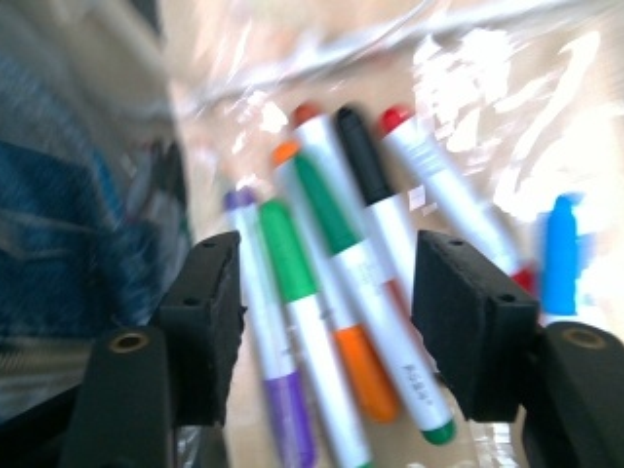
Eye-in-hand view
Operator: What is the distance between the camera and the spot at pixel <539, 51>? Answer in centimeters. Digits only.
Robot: 20.0
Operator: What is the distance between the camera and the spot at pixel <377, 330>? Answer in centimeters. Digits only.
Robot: 18.4
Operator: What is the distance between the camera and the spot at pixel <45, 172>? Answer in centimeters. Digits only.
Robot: 22.0
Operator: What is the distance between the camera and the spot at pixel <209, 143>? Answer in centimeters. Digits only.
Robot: 20.7
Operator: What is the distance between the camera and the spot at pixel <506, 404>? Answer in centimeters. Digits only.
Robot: 7.4
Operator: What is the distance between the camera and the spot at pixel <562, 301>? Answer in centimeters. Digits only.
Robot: 17.0
